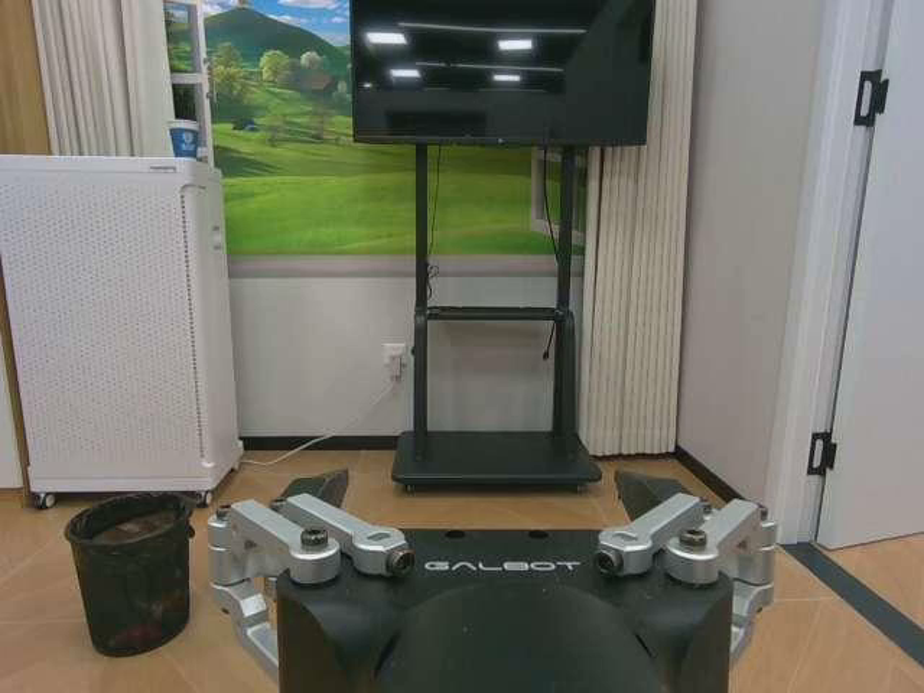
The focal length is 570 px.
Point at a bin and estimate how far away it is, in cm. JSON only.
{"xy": [130, 571], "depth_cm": 108.6}
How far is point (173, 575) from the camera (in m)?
1.166
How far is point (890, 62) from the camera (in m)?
1.340
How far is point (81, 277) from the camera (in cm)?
159.9
